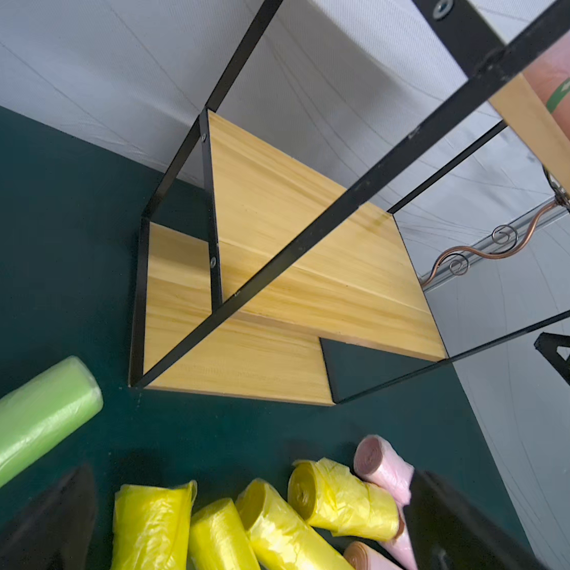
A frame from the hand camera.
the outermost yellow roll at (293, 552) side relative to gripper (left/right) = right
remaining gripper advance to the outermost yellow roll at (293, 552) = 12 centimetres
